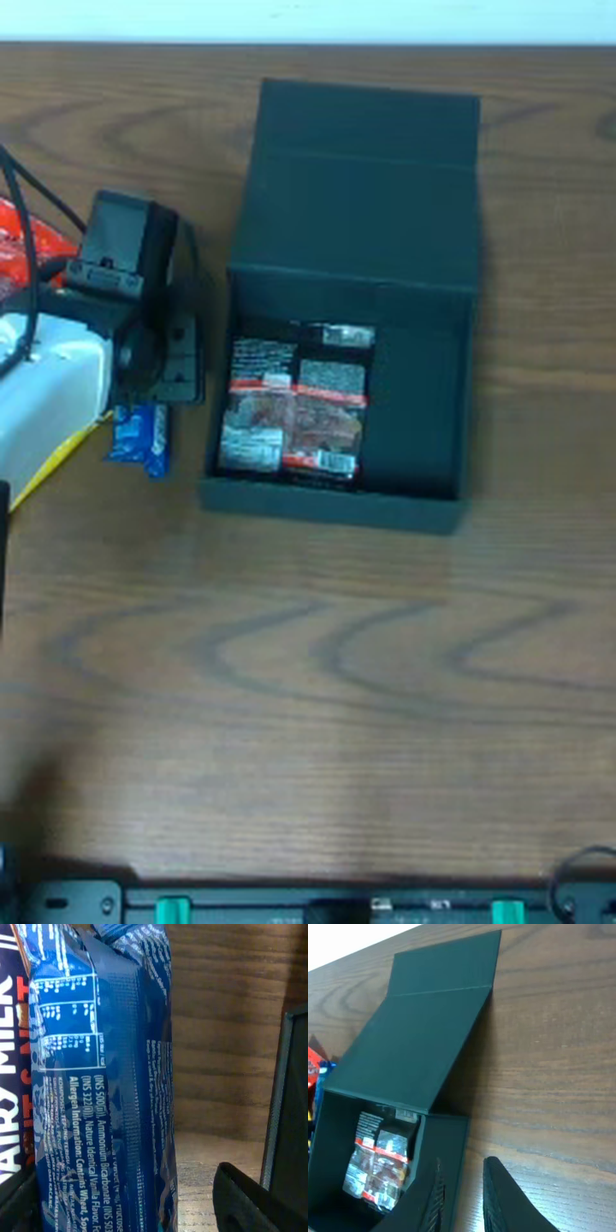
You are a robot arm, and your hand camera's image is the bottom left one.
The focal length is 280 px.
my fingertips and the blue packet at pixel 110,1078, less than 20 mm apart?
No.
